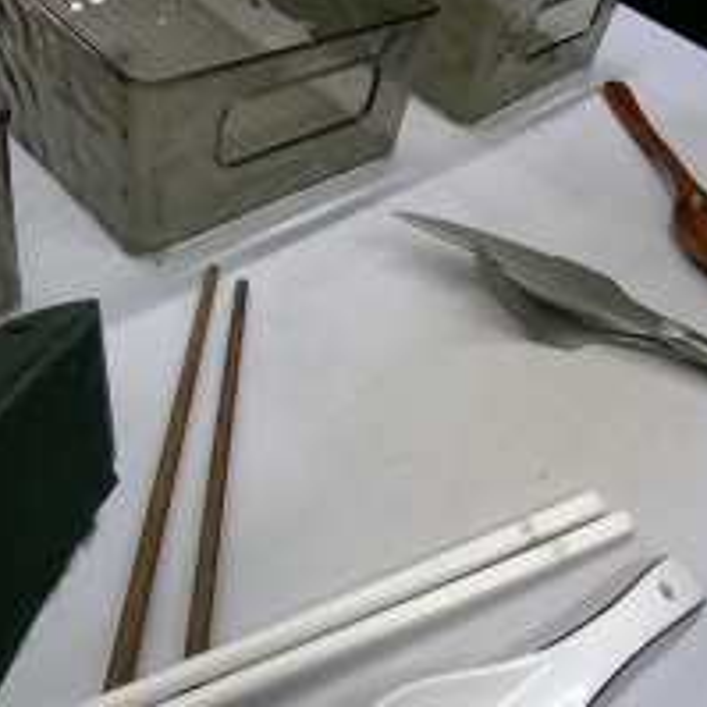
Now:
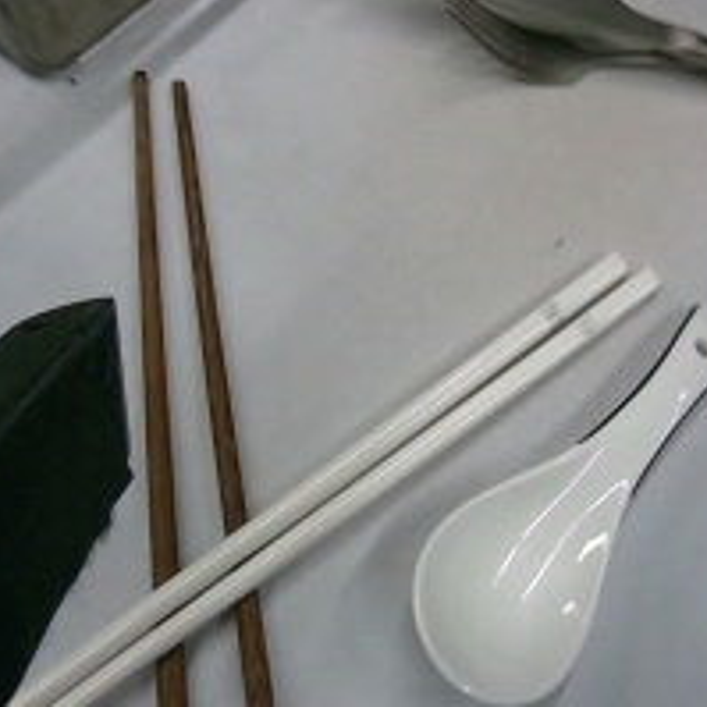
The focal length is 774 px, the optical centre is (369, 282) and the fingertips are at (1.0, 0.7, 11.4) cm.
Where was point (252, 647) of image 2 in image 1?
out of view
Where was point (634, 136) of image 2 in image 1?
[623, 401]
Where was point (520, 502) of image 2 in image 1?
[461, 695]
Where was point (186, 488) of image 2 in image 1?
[159, 610]
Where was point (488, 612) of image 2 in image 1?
out of view
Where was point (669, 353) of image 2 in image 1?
[633, 588]
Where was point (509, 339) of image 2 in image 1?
[486, 543]
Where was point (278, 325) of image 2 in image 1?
[278, 488]
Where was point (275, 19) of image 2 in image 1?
[332, 252]
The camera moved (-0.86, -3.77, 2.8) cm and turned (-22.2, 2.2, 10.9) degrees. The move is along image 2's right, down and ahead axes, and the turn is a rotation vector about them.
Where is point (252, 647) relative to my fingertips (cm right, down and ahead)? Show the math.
In image 1: out of view, so can't triangulate
Estimated depth ≈ 17.9 cm
Right of the camera = (x - centre x) × depth / focal length = (252 - 369) × 17.9 / 774 = -2.7 cm
Down from the camera = (y - centre y) × depth / focal length = (647 - 282) × 17.9 / 774 = 8.4 cm
From the fingertips = (right, down, depth) - fingertips = (-2.7, 8.4, 17.9) - (1.0, 0.7, 11.4) = (-3.7, 7.7, 6.5) cm
Between the fingers? no
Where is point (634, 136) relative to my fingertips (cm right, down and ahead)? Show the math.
In image 1: (623, 401)
Lens distortion: small
Corrected for the turn = (623, 401) rotated by (22.2, -2.2, -10.9) degrees = (586, 50)
Disparity in y = 50 - 136 = -86 px
Pixels from centre = 50 - 282 = -232 px
Depth = (focal length × move down - pixels from centre × move ahead) / disparity = (774 × (-3.77) - (-232) × 2.8) / (-86) = (-2917.98 - (-649.6)) / (-86) = -2268.38 / (-86) = 26.4 cm
Right of the camera = (x - centre x) × depth / focal length = (634 - 369) × 26.4 / 774 = 9.0 cm
Down from the camera = (y - centre y) × depth / focal length = (136 - 282) × 26.4 / 774 = -5.0 cm
From the fingertips = (right, down, depth) - fingertips = (9.0, -5.0, 26.4) - (1.0, 0.7, 11.4) = (8.0, -5.7, 15.0) cm
Between the fingers? no
